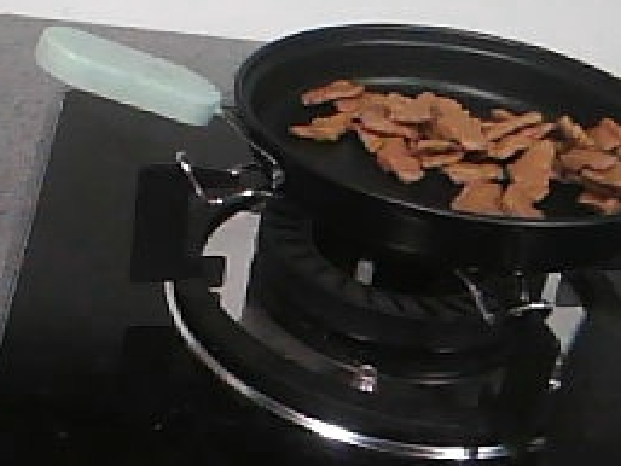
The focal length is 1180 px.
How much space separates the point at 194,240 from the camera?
450mm

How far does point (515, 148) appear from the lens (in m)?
0.452

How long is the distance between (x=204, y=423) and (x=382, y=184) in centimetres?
10.9

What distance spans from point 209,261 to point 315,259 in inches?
1.63

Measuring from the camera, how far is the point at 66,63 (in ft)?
1.202

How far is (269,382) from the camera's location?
414 mm

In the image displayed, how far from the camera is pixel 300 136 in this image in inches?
18.24

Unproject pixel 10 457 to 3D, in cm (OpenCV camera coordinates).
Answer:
(-9.6, 7.2, 37.6)

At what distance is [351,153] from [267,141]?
6.0 cm

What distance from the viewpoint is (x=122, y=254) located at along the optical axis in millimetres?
486

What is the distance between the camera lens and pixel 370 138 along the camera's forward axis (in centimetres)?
46.0

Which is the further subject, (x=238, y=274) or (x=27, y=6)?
(x=27, y=6)

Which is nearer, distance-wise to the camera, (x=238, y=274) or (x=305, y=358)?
(x=305, y=358)

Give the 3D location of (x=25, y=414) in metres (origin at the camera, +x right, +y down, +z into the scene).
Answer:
(-0.096, 0.061, 0.395)

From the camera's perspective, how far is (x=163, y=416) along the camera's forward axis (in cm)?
40.5

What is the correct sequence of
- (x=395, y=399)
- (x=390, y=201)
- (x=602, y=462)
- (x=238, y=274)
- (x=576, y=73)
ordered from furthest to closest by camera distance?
(x=576, y=73) → (x=238, y=274) → (x=395, y=399) → (x=390, y=201) → (x=602, y=462)

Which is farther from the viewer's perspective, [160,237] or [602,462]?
[160,237]

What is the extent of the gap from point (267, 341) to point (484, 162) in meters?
0.108

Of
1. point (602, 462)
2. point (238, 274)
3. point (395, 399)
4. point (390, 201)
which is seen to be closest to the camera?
point (602, 462)

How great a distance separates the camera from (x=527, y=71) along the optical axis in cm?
50.1

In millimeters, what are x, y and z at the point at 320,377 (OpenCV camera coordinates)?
(3, 50, 414)

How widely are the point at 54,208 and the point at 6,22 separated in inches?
8.33

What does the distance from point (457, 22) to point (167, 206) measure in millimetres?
342
